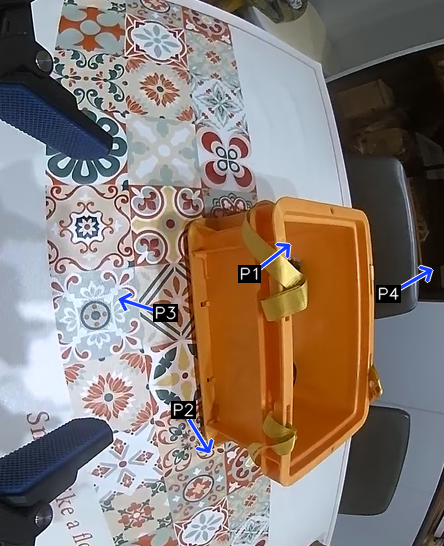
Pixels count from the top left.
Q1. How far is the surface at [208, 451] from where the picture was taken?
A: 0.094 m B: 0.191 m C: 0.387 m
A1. C

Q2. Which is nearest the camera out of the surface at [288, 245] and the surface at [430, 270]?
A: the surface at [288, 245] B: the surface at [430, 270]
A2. A

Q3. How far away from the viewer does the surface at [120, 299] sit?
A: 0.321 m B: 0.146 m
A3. A

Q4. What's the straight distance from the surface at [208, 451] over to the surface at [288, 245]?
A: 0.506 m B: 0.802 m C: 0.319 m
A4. C

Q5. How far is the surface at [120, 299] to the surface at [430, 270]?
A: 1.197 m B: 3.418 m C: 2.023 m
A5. A

